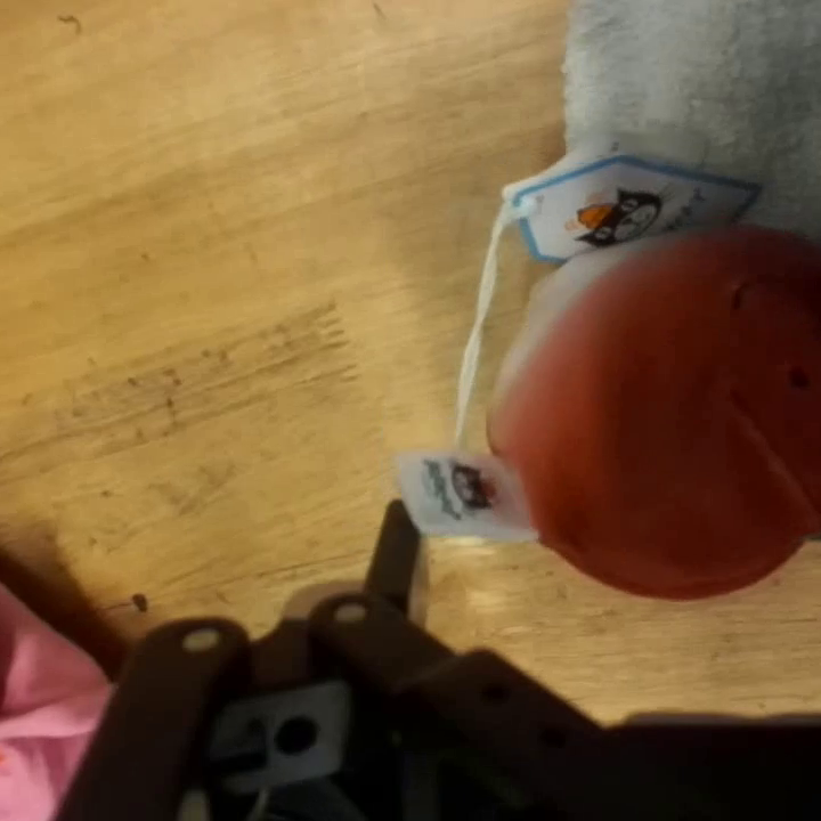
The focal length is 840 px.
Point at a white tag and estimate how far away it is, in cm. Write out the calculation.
Pixel: (449, 477)
Edges: (400, 490), (525, 499)
Apparent size = sqrt((525 - 400)^2 + (499 - 490)^2) = 125 px
Actual size ≈ 2.2 cm
Distance from the camera = focal length * actual size / apparent size = 840 * 2.2 / 125 = 14.8 cm
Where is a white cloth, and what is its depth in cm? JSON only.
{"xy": [758, 75], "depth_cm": 16.3}
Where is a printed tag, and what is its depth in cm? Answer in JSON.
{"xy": [622, 197], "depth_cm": 18.1}
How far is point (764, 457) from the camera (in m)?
0.128
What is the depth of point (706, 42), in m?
0.162
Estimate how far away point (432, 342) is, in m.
0.219
